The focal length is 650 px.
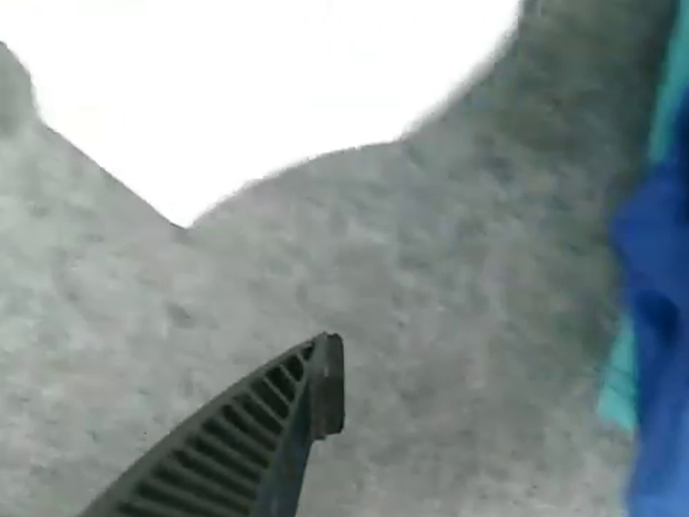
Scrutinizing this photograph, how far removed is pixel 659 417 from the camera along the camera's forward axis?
0.499 feet

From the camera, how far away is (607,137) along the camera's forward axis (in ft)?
0.59

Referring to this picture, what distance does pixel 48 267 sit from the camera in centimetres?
19.9

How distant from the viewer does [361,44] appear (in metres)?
0.16

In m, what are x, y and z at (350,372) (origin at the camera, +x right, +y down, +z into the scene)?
(0.002, 0.036, 0.209)

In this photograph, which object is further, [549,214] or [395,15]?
[549,214]

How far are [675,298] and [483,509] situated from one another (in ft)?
0.38

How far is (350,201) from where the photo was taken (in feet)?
0.62

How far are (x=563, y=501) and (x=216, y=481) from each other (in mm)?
171

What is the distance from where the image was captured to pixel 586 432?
0.706 ft

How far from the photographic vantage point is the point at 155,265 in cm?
19.8

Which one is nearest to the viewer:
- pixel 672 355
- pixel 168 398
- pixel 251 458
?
pixel 251 458

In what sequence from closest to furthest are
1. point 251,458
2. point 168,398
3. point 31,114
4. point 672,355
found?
point 251,458 < point 672,355 < point 31,114 < point 168,398

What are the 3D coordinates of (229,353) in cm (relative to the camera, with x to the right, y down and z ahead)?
(-3.6, 3.0, 20.8)

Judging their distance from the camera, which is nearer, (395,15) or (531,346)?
(395,15)

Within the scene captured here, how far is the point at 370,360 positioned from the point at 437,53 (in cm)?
9.7

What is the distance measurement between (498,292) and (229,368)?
8.7cm

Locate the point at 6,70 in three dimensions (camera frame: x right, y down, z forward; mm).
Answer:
(-89, -50, 180)

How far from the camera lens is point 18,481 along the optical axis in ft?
0.74

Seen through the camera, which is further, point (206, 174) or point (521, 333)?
point (521, 333)

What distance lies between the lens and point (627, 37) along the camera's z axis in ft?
0.56

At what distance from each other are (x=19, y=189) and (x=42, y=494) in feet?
0.34
